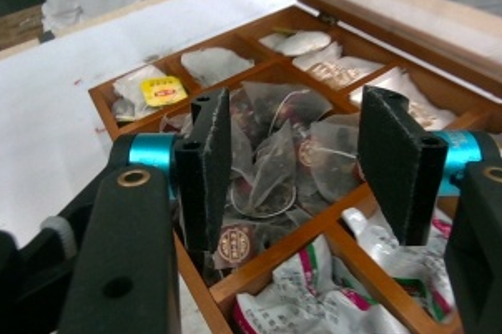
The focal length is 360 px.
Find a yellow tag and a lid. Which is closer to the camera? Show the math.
Yellow tag: at (163, 90), depth ≈ 25.5 cm
Lid: at (499, 7), depth ≈ 16.2 cm
Depths: 16.2 < 25.5
Closer to the camera: lid
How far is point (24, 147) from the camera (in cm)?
31.2
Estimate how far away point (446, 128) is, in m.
0.198
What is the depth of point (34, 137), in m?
0.321
